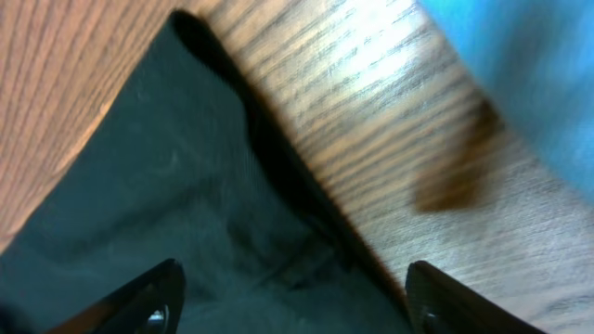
can u tell if the grey garment at <163, 195> is left or right of gripper
Answer:
In this image, the grey garment at <163, 195> sits on the gripper's left.
How far in front of the tool tip does the grey garment at <163, 195> sit along the tool axis, ignoring sideways offset?
Answer:
The forward offset of the grey garment at <163, 195> from the gripper's fingertips along the gripper's pointing direction is 6 centimeters.
What translation of the gripper, in its own frame, lands the fingertips on the cloth at <522, 40>?
Answer:
In the tool frame, the cloth at <522, 40> is offset from the fingertips by 5 centimeters to the right, 7 centimeters up and 0 centimeters back.
